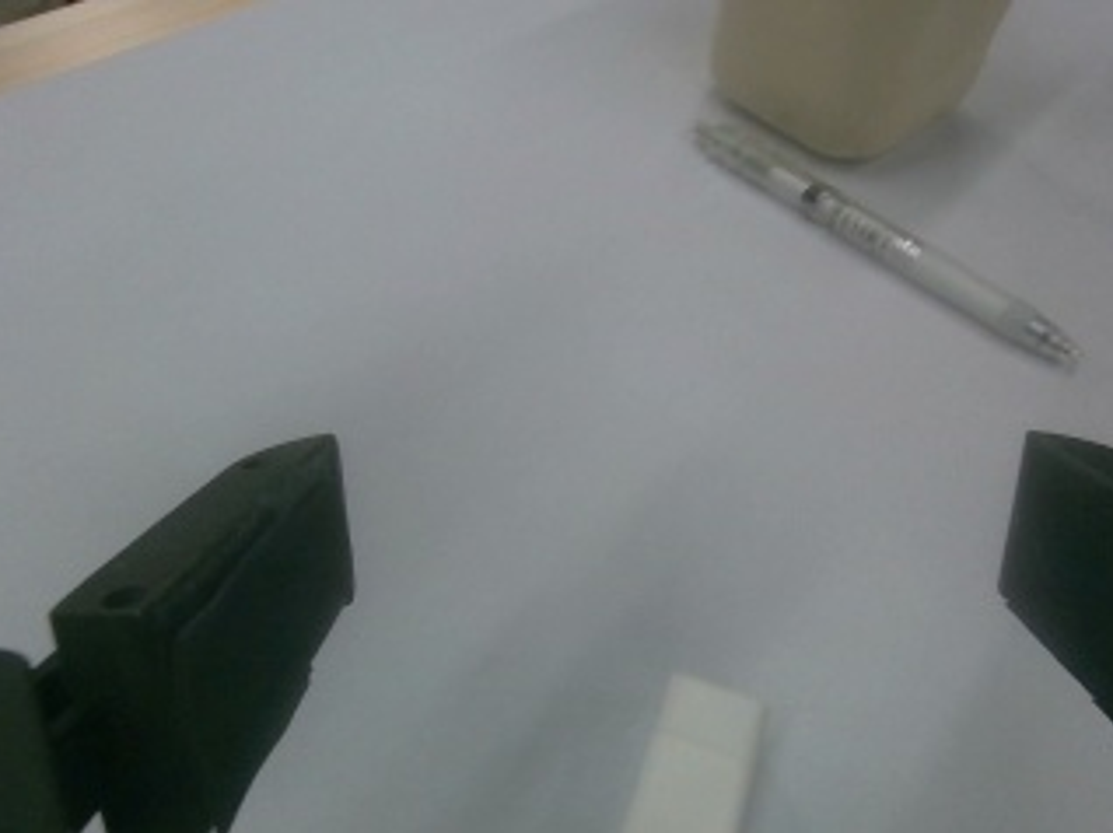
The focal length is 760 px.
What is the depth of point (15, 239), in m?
0.242
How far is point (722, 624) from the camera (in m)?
0.174
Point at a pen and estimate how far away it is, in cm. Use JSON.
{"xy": [925, 267], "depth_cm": 23.4}
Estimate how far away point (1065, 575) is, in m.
0.084
